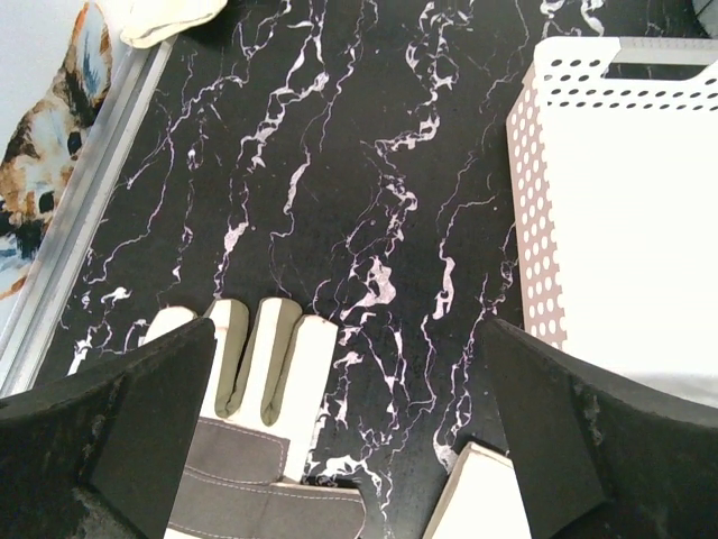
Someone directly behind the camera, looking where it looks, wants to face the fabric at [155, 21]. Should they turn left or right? left
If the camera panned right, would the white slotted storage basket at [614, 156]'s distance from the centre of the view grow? no
